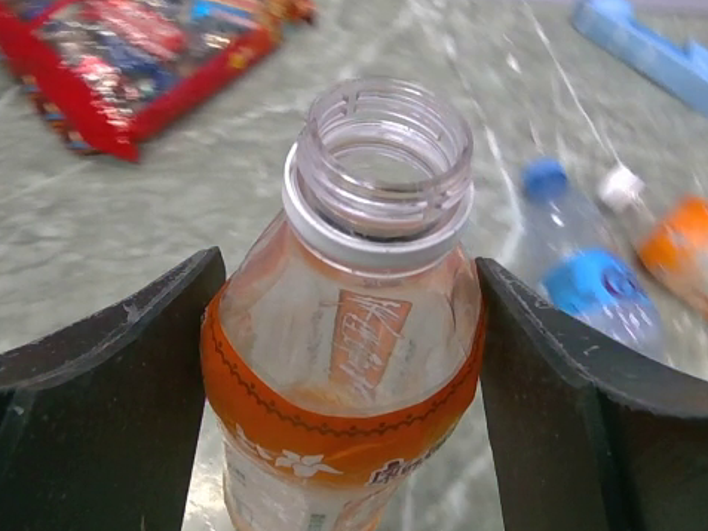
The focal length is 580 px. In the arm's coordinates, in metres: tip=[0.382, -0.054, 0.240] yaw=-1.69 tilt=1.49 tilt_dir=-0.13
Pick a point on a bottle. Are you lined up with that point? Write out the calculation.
Bottle: pixel (343, 334)
Where the gripper would land, going straight down: (350, 269)
Gap right in the image ≈ -0.004 m
Gap up in the image ≈ -0.032 m
Image right, in the arm's axes = (cos(yaw), sin(yaw)) = (cos(-1.69), sin(-1.69)) = (-0.119, -0.993)
Image up, in the arm's axes = (-sin(yaw), cos(yaw)) = (0.993, -0.119)
Move = gap right × image right + gap up × image up = -0.004 × (-0.119, -0.993) + (-0.032) × (0.993, -0.119) = (-0.031, 0.008) m
New position = tip + move = (0.382, -0.054) + (-0.031, 0.008) = (0.351, -0.046) m
Distance to move = √((-0.031)² + 0.008²) = 0.032 m
Lined up (within 0.02 m)? 0.032 ≥ 0.02, so no
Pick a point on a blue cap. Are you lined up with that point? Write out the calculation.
Blue cap: pixel (545, 175)
Where the gripper would land, going straight down: (350, 269)
Gap right in the image ≈ 0.162 m
Gap up in the image ≈ 0.193 m
Image right, in the arm's axes = (cos(yaw), sin(yaw)) = (cos(-1.69), sin(-1.69)) = (-0.119, -0.993)
Image up, in the arm's axes = (-sin(yaw), cos(yaw)) = (0.993, -0.119)
Move = gap right × image right + gap up × image up = 0.162 × (-0.119, -0.993) + 0.193 × (0.993, -0.119) = (0.172, -0.184) m
New position = tip + move = (0.382, -0.054) + (0.172, -0.184) = (0.554, -0.238) m
Distance to move = √(0.172² + (-0.184)²) = 0.252 m
Lined up (within 0.02 m)? 0.252 ≥ 0.02, so no
